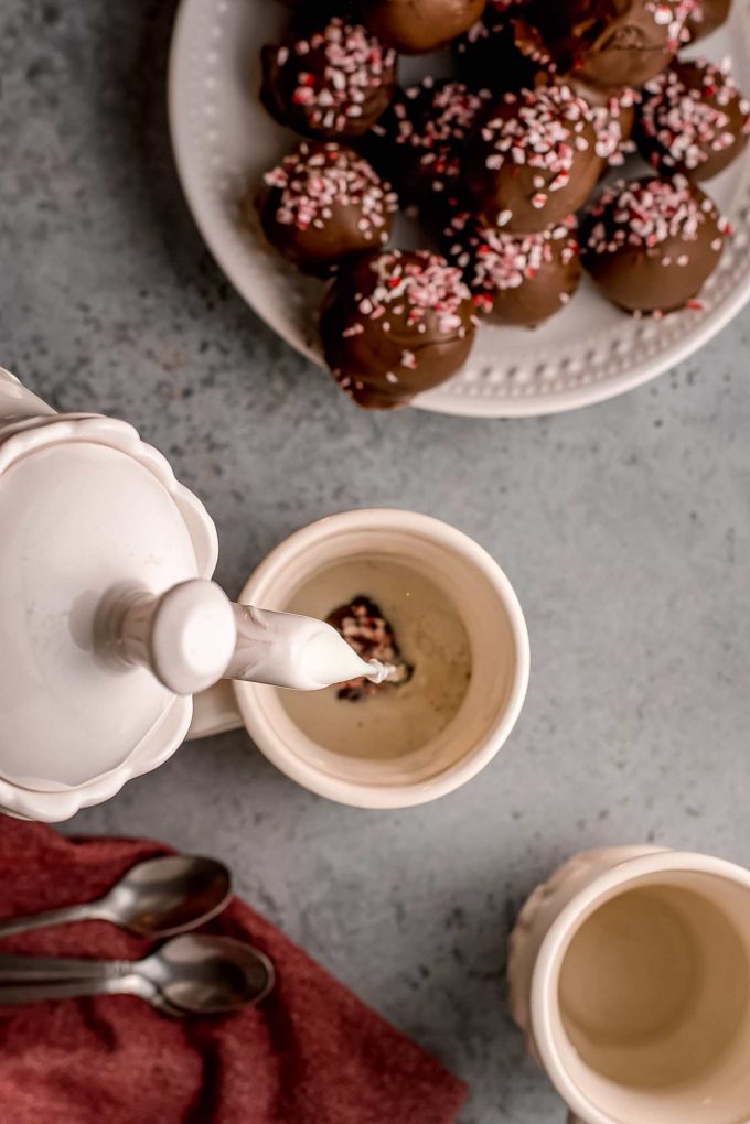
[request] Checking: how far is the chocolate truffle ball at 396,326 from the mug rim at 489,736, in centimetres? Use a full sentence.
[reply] distance from the chocolate truffle ball at 396,326 to the mug rim at 489,736 is roughly 12.7 cm
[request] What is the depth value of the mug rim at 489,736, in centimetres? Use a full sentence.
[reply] The distance between the lens and the mug rim at 489,736 is 49.9 cm.
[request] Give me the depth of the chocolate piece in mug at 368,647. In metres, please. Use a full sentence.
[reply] The camera is separated from the chocolate piece in mug at 368,647 by 0.541 m.
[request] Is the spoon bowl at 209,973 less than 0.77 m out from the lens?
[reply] yes
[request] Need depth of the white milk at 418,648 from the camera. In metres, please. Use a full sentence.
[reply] From the viewpoint of this photo, the white milk at 418,648 is 0.546 m away.
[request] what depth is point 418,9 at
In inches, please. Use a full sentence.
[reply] The camera sees point 418,9 at a depth of 19.5 in.
